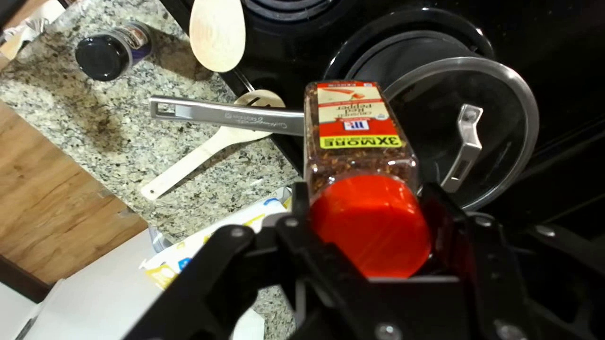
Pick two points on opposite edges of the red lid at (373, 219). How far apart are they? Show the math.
Real span ≈ 5.1 cm
Opposite edges: (331, 185), (424, 262)
Span in pixels = √((424 - 331)² + (262 - 185)²) = 121 px
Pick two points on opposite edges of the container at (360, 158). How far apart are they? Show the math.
Real span ≈ 5.0 cm
Opposite edges: (308, 187), (417, 172)
Span in pixels = √((417 - 308)² + (187 - 172)²) = 110 px
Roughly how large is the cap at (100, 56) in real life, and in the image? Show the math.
Real span ≈ 4.6 cm
Opposite edges: (85, 72), (117, 40)
Span in pixels = √((117 - 85)² + (72 - 40)²) = 45 px
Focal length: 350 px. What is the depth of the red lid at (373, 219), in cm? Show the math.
Distance = focal length × real span / span in pixels = 350 × 5.1 / 121 = 14.8 cm
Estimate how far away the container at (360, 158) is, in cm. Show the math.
Distance = focal length × real span / span in pixels = 350 × 5.0 / 110 = 15.9 cm
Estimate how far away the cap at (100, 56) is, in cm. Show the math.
Distance = focal length × real span / span in pixels = 350 × 4.6 / 45 = 35.8 cm
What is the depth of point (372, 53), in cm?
40.0
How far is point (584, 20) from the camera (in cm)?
40.4
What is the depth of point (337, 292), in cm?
8.3
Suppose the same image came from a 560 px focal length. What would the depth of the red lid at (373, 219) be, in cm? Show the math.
Distance = focal length × real span / span in pixels = 560 × 5.1 / 121 = 23.6 cm
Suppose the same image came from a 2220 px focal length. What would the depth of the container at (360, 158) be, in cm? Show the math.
Distance = focal length × real span / span in pixels = 2220 × 5.0 / 110 = 100.9 cm
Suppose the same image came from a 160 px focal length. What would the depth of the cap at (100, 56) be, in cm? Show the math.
Distance = focal length × real span / span in pixels = 160 × 4.6 / 45 = 16.4 cm
